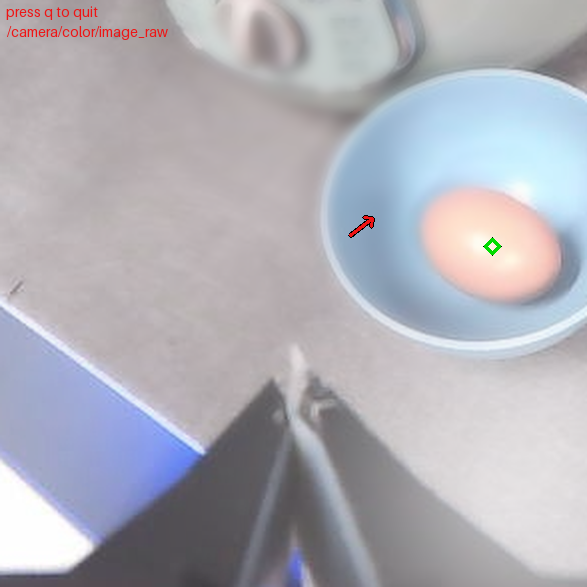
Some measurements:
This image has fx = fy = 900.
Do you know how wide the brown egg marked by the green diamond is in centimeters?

4.1 cm

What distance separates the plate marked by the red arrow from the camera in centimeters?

37.5 cm

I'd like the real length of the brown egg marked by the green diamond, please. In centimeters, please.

5.9 cm

